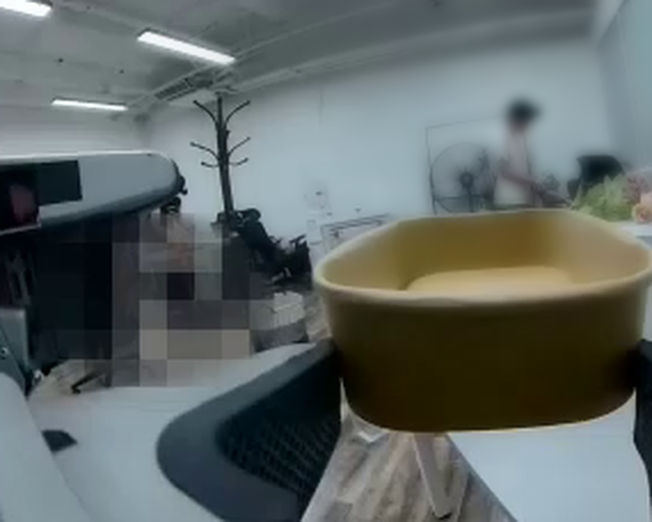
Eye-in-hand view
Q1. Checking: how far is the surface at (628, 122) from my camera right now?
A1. 7.3 feet

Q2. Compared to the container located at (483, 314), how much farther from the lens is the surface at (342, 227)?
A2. 17.9 feet

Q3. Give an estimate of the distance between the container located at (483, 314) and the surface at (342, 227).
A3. 18.0 feet

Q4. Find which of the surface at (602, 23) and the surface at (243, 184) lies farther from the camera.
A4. the surface at (243, 184)

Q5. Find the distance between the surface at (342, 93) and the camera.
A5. 16.5 feet

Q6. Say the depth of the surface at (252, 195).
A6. 21.2 feet

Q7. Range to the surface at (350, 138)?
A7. 16.8 feet

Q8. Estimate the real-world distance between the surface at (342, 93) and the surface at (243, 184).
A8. 8.3 feet

